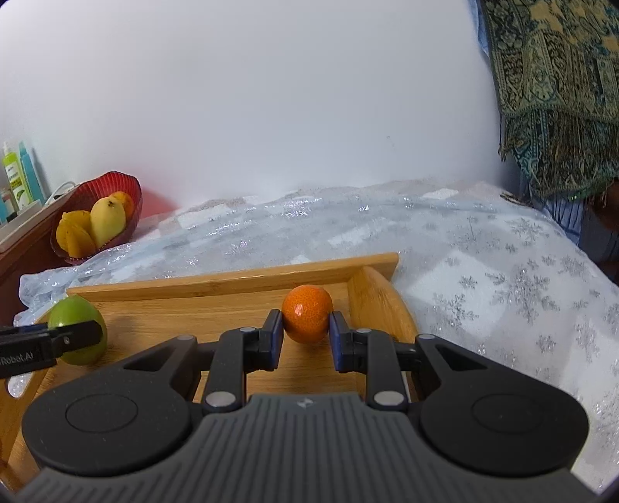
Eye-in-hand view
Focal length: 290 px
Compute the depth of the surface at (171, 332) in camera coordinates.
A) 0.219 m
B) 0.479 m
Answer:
A
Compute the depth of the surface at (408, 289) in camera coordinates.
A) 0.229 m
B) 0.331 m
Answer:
A
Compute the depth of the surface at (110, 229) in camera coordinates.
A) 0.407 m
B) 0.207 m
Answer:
A
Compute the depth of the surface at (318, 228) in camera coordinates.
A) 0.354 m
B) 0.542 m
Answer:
A
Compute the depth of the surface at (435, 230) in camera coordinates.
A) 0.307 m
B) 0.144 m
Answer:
A
